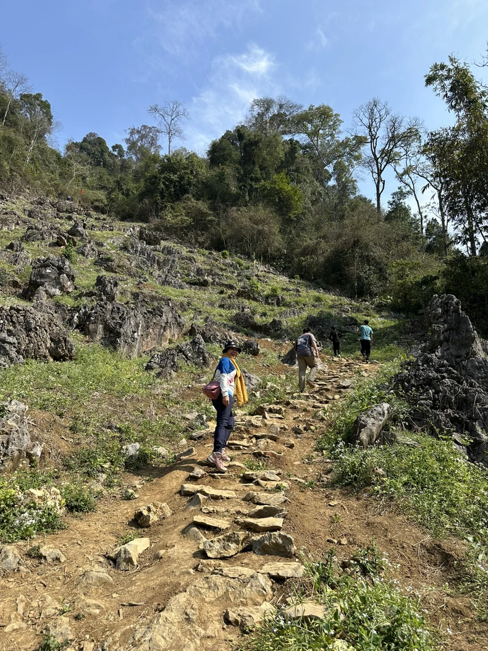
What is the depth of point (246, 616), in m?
2.197
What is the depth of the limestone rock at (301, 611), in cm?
210.2
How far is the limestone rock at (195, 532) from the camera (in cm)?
325.0
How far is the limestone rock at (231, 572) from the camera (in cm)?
260.2
